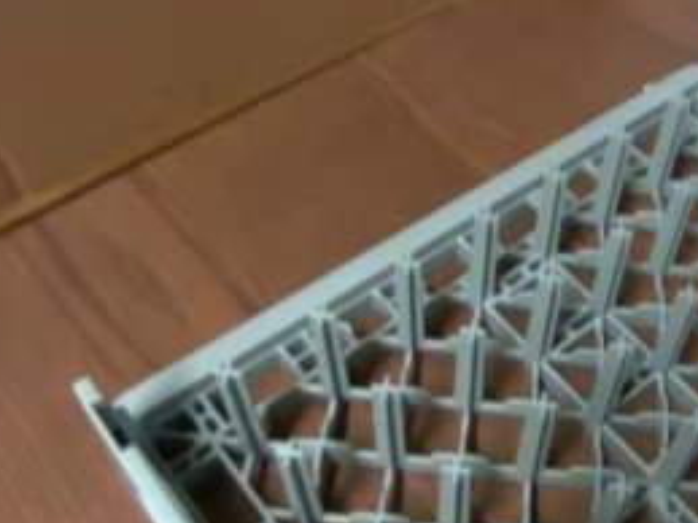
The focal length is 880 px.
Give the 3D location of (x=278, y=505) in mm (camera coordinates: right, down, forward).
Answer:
(-35, 130, 479)

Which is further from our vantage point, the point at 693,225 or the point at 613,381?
the point at 693,225

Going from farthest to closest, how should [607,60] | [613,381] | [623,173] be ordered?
[607,60] > [623,173] > [613,381]

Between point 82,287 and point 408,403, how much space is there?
0.233m

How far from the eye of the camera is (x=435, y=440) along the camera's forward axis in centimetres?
49.4

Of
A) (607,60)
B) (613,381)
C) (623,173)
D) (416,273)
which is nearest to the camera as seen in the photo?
(613,381)

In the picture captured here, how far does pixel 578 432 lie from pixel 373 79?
343 mm

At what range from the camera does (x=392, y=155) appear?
2.149 ft

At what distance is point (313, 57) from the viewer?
0.704m

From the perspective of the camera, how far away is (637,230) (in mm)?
575

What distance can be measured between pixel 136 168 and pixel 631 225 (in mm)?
354

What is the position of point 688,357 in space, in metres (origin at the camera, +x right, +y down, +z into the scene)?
(0.210, 0.059, 0.515)

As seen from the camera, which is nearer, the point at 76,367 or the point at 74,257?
the point at 76,367

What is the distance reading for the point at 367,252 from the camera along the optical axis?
0.545 m

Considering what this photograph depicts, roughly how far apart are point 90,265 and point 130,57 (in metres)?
0.137

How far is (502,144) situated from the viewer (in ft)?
2.139

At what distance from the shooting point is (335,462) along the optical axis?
0.490 meters

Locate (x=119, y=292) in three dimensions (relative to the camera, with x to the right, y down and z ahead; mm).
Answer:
(-142, 20, 600)

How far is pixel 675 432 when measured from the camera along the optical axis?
478 mm

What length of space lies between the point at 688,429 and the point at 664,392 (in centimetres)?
3.3

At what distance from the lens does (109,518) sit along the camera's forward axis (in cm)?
50.4

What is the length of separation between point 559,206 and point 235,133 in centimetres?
25.2

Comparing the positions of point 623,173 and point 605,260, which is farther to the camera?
point 623,173
